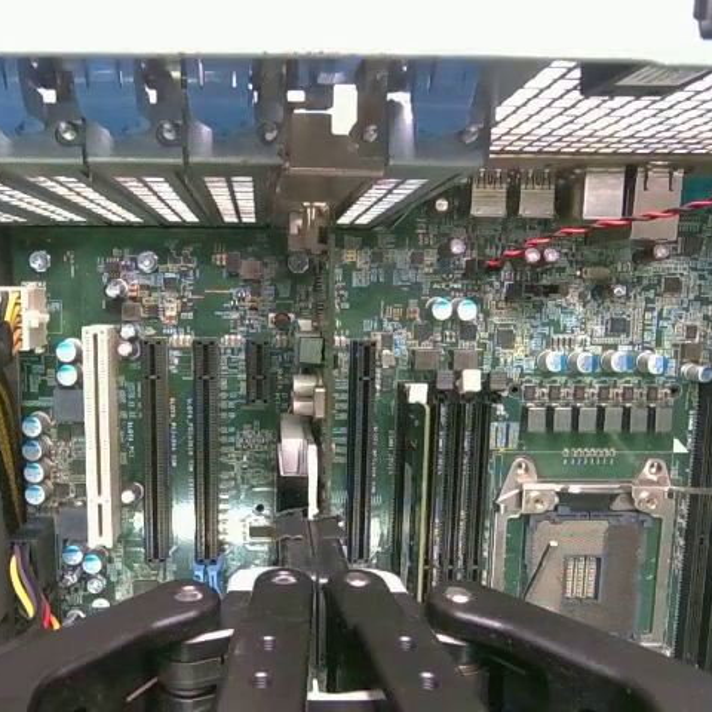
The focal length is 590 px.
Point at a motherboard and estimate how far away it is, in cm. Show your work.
Pixel: (502, 408)
Opposite edges: (21, 388), (696, 427)
Size in pixels = sqrt((696 - 21)^2 + (427 - 388)^2) = 676 px
Actual size ≈ 27.4 cm
Distance from the camera = focal length * actual size / size in pixels = 590 * 27.4 / 676 = 23.9 cm
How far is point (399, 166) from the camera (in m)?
0.122
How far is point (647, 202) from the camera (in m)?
0.200
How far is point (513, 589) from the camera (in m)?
0.243
